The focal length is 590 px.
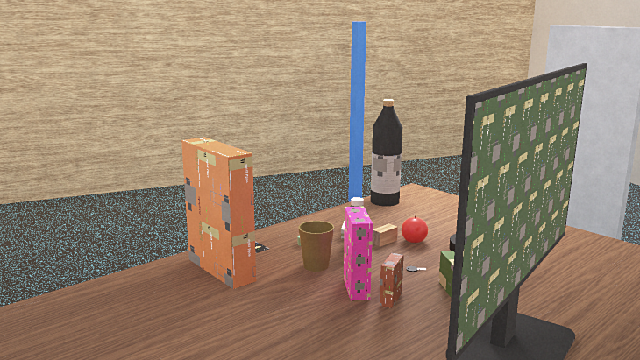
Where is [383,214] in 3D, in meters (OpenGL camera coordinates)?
(0.183, -0.098, -1.675)

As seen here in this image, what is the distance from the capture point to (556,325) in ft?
3.49

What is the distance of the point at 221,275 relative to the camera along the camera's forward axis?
1.26m

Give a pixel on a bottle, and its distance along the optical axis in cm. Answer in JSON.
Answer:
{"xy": [386, 157], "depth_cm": 170.0}

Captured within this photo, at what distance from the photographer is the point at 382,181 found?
1722mm

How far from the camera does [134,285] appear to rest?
1242 millimetres

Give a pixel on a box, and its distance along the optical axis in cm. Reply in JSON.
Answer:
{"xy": [220, 209], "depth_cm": 120.8}

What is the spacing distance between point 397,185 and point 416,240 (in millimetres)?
321

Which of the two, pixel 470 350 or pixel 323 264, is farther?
pixel 323 264

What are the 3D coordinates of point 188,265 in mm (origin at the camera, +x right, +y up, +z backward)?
(-297, -195, -1338)

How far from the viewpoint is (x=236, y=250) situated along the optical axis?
1.21 metres

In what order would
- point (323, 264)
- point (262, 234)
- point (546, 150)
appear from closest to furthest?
1. point (546, 150)
2. point (323, 264)
3. point (262, 234)

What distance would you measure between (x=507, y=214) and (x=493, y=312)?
0.15 m

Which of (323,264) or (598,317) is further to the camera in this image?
(323,264)

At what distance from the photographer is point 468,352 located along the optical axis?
98.1 centimetres

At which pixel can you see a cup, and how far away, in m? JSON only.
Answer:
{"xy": [316, 244], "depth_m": 1.281}

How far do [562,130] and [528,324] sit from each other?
1.183 feet

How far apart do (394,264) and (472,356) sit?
0.24 meters

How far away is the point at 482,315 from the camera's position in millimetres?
829

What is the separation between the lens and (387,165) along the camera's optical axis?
1.71 meters
